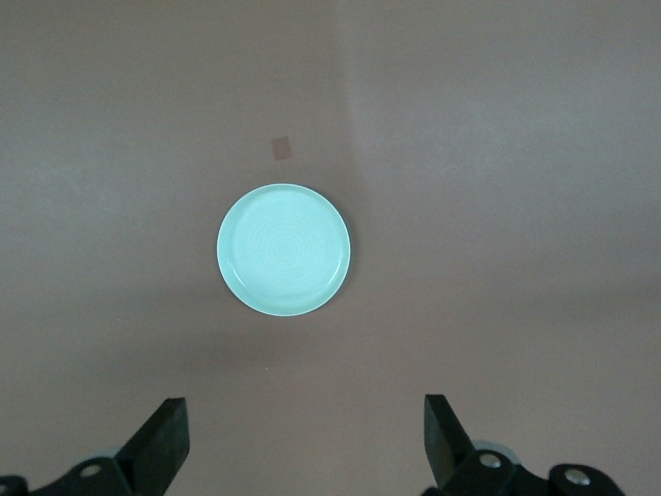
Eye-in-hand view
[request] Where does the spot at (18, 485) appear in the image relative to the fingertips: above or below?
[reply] Below.
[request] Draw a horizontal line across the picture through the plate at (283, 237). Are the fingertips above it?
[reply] No.
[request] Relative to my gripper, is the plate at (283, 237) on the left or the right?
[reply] Left.
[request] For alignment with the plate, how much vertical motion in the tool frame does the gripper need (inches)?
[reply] Up: 1.9 in.
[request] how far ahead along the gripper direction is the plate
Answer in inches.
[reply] Around 15.9 in.
